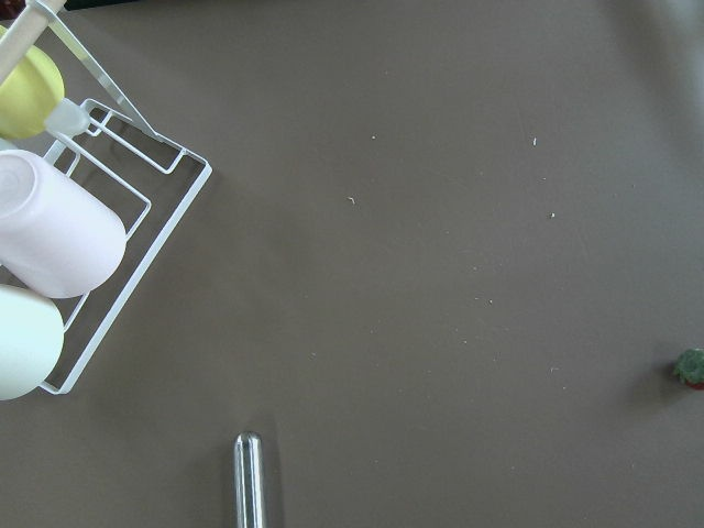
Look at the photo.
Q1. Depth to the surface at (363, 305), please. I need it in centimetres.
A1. 43.4 cm

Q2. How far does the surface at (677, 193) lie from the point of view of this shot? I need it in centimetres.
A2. 45.6 cm

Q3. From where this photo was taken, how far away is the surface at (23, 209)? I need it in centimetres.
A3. 28.6 cm

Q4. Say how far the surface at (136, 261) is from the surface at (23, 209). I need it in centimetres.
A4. 15.7 cm

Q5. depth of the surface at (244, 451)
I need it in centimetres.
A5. 39.6 cm

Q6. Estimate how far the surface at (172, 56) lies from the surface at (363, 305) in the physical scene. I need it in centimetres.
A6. 29.7 cm

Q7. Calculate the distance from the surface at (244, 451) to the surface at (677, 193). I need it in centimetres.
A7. 43.3 cm

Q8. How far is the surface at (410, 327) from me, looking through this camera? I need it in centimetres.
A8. 43.0 cm

